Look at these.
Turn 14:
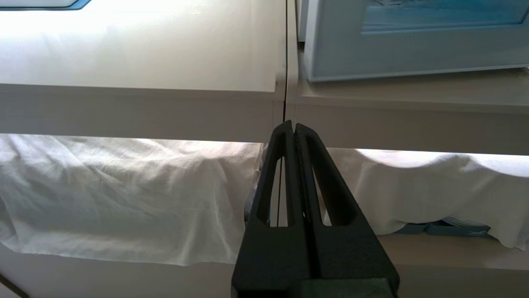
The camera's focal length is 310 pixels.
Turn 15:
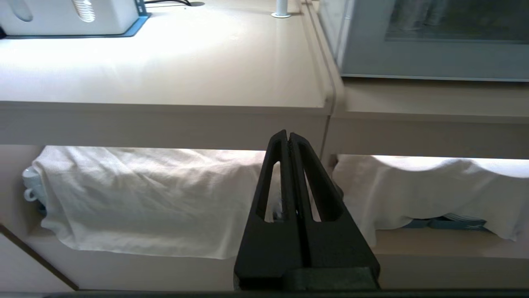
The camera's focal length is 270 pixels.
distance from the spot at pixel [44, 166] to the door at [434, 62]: 980 mm
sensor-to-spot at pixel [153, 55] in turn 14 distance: 511 mm
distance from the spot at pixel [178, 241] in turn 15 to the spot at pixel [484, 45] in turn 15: 826 mm
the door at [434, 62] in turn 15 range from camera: 464 mm
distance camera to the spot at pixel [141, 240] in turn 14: 798 mm
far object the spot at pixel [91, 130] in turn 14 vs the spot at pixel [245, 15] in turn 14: the spot at pixel [245, 15] in turn 14
